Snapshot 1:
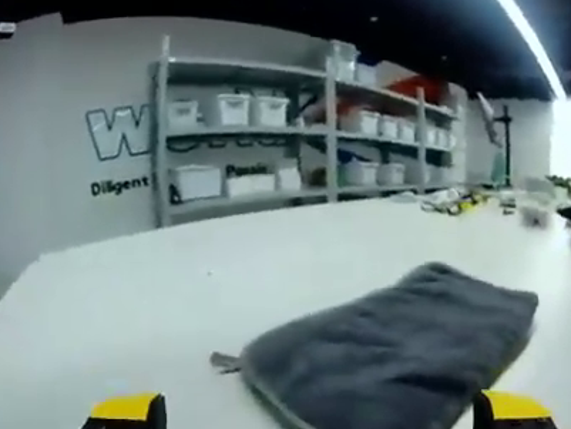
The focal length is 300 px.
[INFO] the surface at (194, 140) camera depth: 2.88 metres
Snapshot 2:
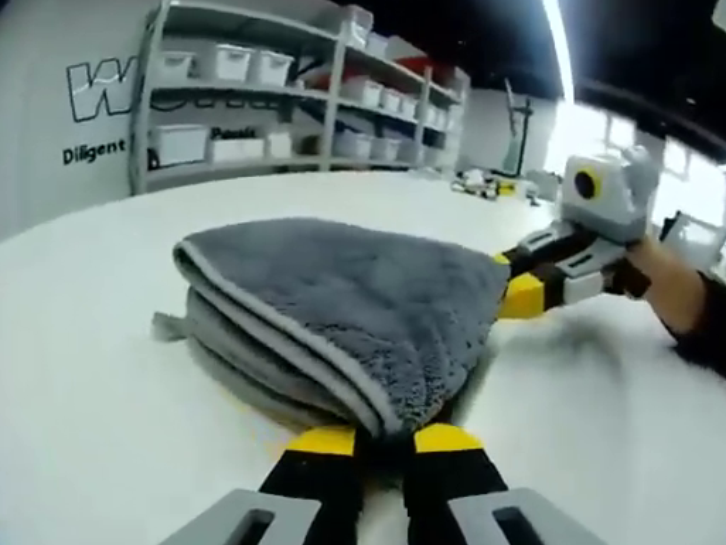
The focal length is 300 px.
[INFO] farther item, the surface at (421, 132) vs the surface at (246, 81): the surface at (421, 132)
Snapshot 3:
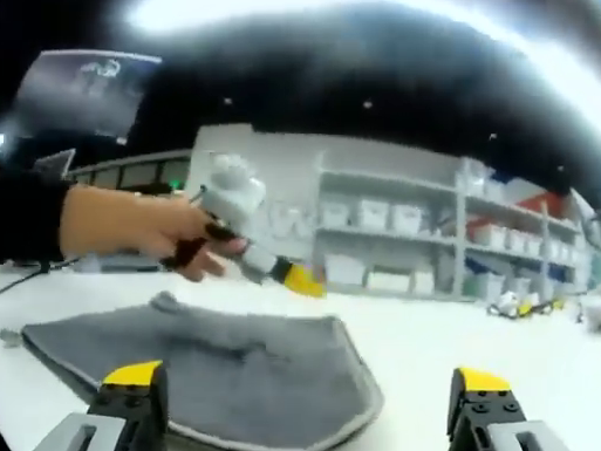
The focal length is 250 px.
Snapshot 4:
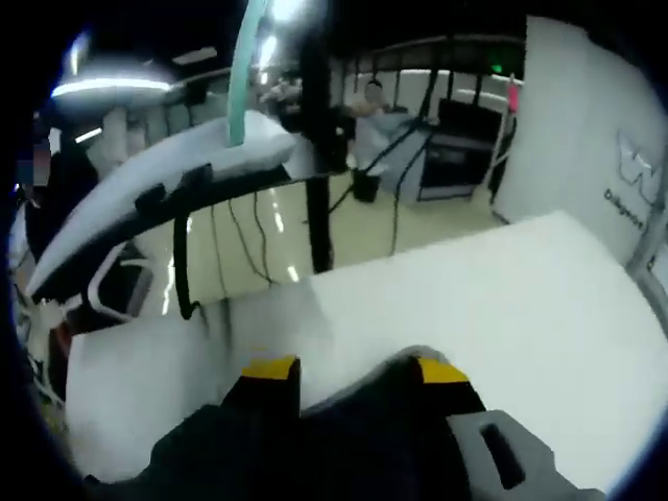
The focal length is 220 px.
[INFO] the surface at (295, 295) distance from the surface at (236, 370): 0.08 metres
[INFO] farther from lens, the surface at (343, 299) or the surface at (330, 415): the surface at (343, 299)
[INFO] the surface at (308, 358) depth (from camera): 0.14 metres
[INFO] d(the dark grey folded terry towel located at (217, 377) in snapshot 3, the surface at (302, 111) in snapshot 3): 3.59 metres
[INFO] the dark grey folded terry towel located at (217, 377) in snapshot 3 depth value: 0.18 metres
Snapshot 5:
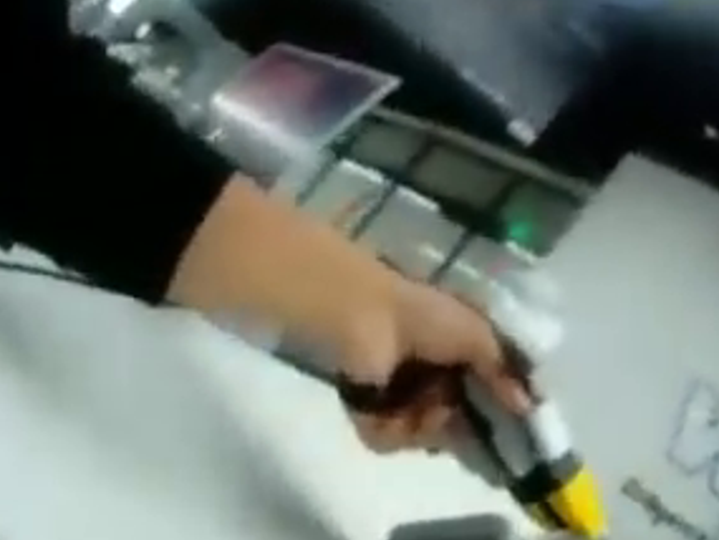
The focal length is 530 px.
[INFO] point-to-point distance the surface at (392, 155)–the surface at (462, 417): 5.07 metres
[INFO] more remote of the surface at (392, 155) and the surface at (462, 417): the surface at (392, 155)
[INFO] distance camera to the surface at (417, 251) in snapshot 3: 2.91 metres
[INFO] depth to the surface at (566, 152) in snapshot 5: 4.00 metres
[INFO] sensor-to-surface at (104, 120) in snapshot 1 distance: 2.38 metres
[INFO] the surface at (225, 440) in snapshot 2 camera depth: 0.12 metres
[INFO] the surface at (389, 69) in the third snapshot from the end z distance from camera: 2.35 metres
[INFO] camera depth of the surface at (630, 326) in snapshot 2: 0.26 metres
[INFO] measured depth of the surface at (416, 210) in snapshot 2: 0.64 metres
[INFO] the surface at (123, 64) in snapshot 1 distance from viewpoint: 2.43 metres
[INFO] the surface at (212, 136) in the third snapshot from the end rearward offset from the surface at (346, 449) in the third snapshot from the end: 3.38 metres
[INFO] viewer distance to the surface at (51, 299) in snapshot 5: 0.41 metres
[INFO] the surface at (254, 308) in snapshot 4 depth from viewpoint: 0.17 metres
